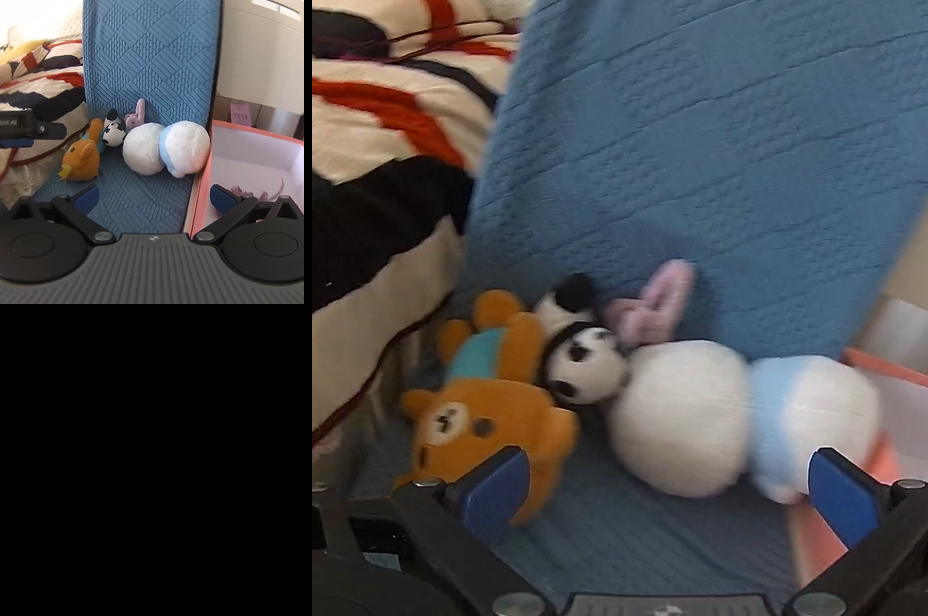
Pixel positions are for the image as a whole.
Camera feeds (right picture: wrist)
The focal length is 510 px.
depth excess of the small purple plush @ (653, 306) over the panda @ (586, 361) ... 6.9 cm
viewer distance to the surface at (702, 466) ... 39.9 cm
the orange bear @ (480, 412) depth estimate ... 32.5 cm
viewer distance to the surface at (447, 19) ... 75.7 cm
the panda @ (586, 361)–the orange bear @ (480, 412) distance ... 10.2 cm
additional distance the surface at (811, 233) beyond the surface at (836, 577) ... 36.3 cm
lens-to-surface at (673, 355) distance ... 42.4 cm
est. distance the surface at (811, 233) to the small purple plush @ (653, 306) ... 15.5 cm
